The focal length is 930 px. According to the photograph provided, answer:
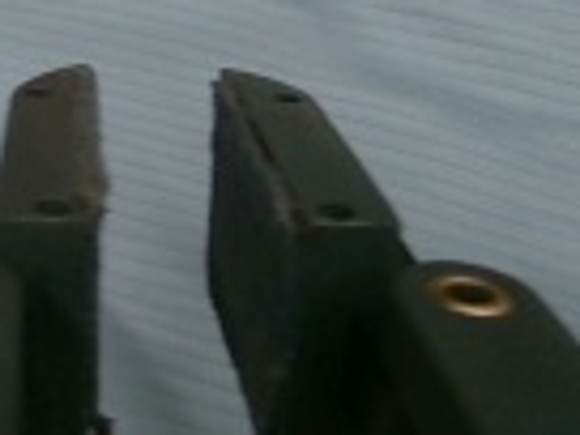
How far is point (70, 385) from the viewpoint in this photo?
7.8 centimetres

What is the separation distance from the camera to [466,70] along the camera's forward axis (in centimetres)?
16.1

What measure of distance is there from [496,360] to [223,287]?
35 millimetres

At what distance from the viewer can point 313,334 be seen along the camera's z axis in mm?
78

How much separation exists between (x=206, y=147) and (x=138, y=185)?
1.3 centimetres

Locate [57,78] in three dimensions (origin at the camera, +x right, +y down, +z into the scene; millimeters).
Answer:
(-25, -15, 97)

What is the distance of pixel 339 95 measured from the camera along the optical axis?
6.09 inches

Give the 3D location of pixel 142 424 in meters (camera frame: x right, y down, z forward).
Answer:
(-0.020, 0.028, 0.127)

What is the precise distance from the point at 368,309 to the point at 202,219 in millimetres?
67

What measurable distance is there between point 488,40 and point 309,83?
0.106 ft

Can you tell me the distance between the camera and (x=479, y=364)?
0.067 m

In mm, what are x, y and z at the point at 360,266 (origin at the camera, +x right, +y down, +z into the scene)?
(5, 4, 77)

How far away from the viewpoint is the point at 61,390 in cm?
7.8

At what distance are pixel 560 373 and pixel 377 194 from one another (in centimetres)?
2.1

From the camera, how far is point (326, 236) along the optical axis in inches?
2.98

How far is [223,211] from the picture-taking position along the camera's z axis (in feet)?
0.316

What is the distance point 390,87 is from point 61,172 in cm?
8.6

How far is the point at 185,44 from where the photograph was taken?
15.6 cm
